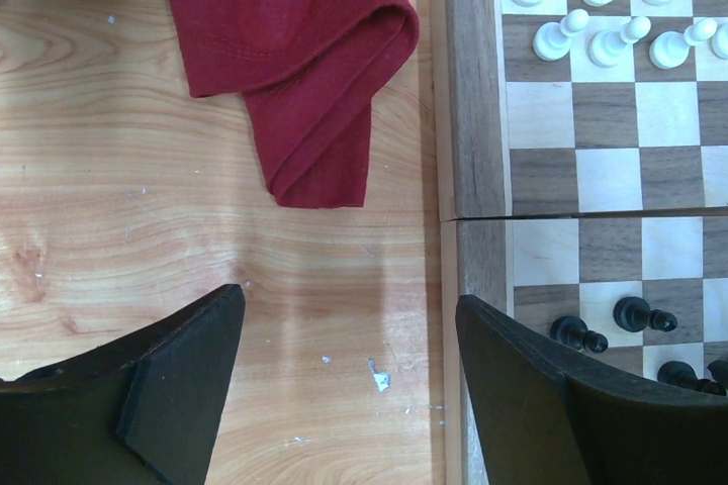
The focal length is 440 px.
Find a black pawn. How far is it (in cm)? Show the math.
Pixel: (570, 332)
Opposite edges: (553, 322), (606, 347)
Apparent size = sqrt((606 - 553)^2 + (347 - 322)^2) = 59 px
Real size: about 2.3 cm
Depth = focal length * real size / apparent size = 440 * 2.3 / 59 = 17.2 cm
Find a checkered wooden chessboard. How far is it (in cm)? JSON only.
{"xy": [633, 136], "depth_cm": 19.4}
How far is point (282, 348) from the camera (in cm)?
20.5
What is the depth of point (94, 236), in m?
0.196
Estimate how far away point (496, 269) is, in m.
0.187
